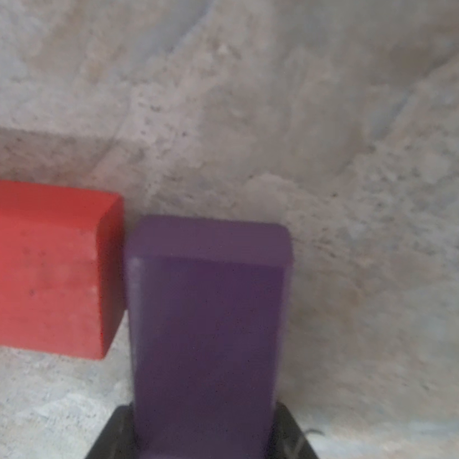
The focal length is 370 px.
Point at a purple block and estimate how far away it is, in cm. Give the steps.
Pixel: (210, 334)
Endpoints: (130, 347), (277, 365)
Apparent span = √((277 - 130)² + (365 - 347)²) = 148 px
Real span ≈ 2.9 cm
Depth = focal length × real span / apparent span = 370 × 2.9 / 148 = 7.2 cm
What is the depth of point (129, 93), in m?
0.072
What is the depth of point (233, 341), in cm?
7.2
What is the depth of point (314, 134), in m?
0.070
